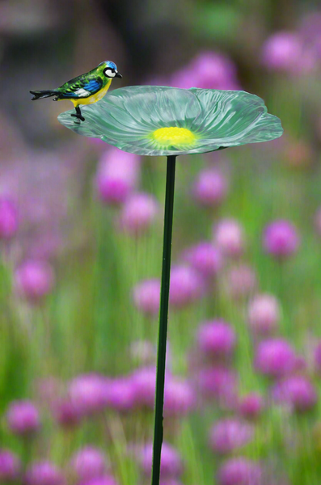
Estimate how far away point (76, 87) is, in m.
6.59
